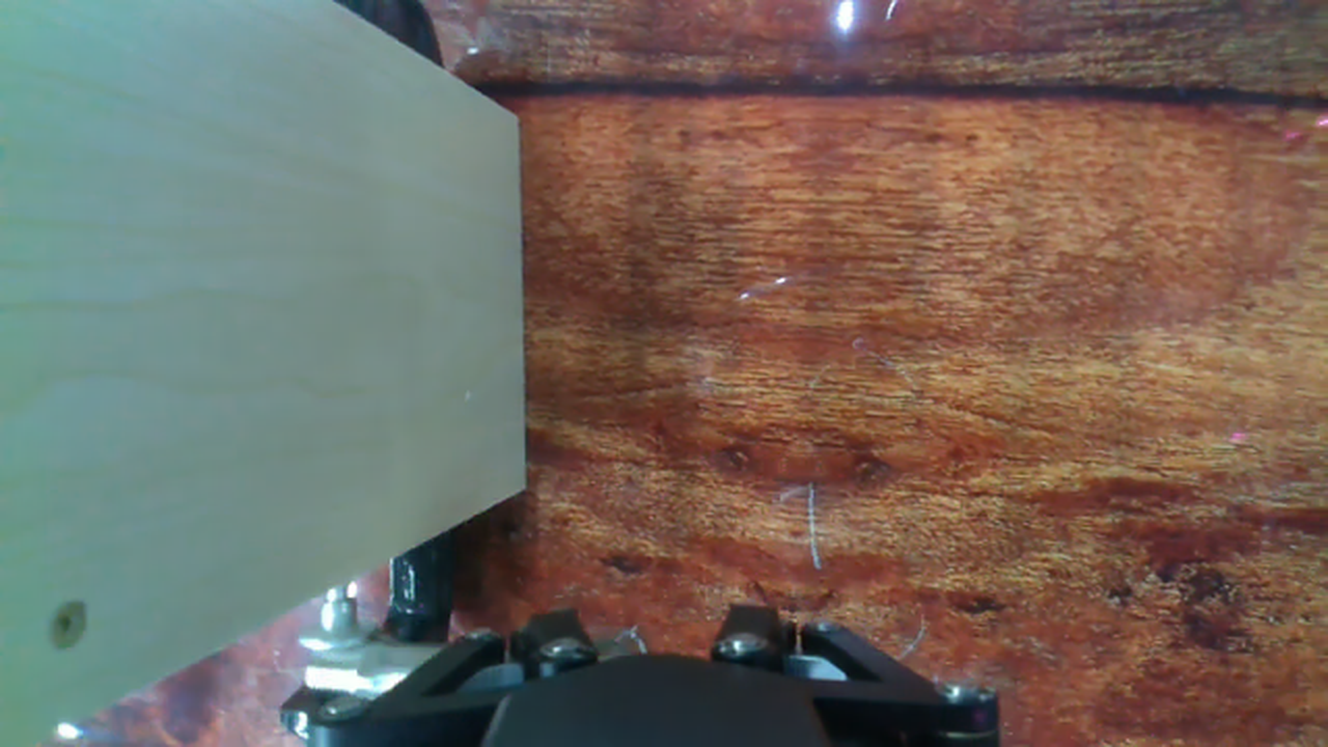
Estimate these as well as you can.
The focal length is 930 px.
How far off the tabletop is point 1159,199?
0.000 meters
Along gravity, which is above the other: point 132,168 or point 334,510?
point 132,168
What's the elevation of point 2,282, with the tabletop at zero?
0.261 meters
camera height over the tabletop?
0.395 meters
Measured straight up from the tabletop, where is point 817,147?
0.000 meters
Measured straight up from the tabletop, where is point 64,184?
0.247 meters
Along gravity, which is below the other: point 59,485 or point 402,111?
point 402,111
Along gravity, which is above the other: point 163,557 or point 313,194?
point 163,557
